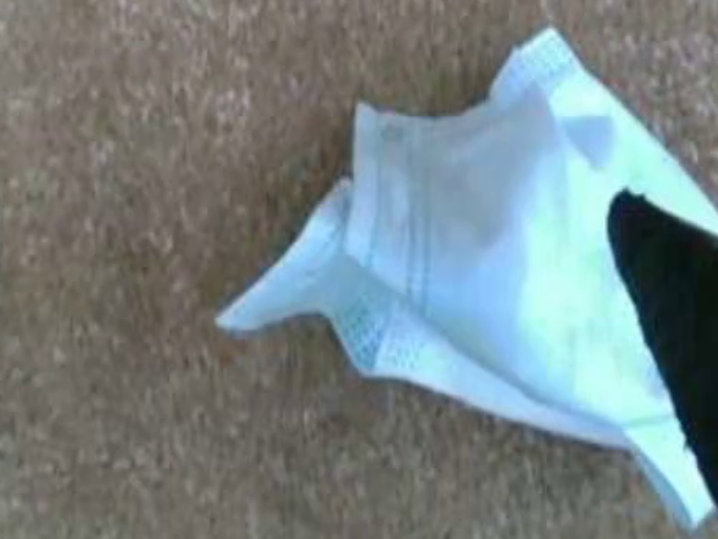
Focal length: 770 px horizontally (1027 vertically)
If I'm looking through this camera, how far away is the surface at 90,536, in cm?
18.1 cm
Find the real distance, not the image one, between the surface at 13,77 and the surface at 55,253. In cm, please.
3.7 cm
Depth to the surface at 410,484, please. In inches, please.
7.6 in
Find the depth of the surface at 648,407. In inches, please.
6.7 in
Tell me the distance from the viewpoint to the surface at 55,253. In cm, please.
18.4 cm
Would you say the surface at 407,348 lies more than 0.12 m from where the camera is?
Yes
